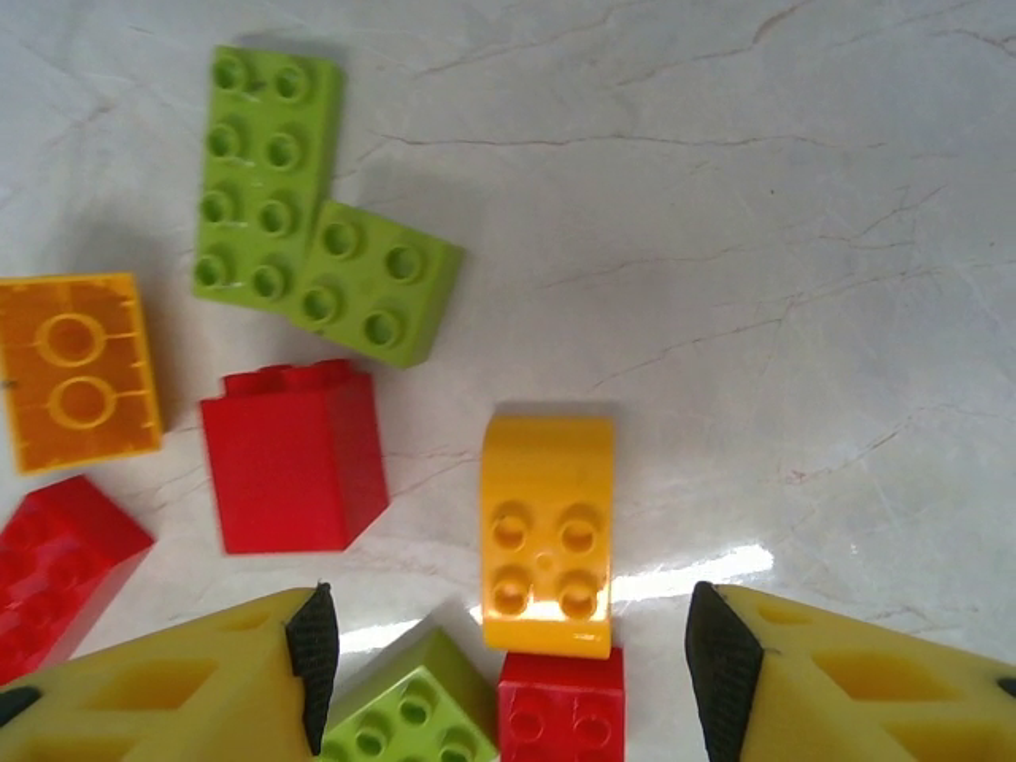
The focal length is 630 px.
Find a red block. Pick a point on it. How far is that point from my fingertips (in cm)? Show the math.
Where the fingertips would meet: at (510, 618), depth: about 9.3 cm
Red block: at (294, 451), depth: about 14.2 cm
Ahead = object depth - fingertip depth = 14.2 - 9.3 = 4.9 cm
Right of the fingertips: about -4.9 cm
Down from the fingertips: about -1.9 cm
Straight-line distance = sqrt(ahead^2 + right^2 + down^2) = sqrt(4.9^2 + (-4.9)^2 + (-1.9)^2) = 7.2 cm
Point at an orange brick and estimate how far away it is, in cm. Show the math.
Position in the image: (76, 370)
Edges: (60, 276), (92, 461)
Size in the image = sqrt((92 - 60)^2 + (461 - 276)^2) = 188 px
Actual size: about 4.7 cm
Depth = focal length * actual size / size in the image = 630 * 4.7 / 188 = 15.8 cm
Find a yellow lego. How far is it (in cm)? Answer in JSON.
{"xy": [548, 534], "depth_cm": 14.7}
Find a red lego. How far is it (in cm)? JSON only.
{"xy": [564, 716], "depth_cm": 15.5}
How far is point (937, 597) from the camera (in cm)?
15.4
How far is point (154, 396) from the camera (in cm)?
16.5
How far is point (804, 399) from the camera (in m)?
0.15
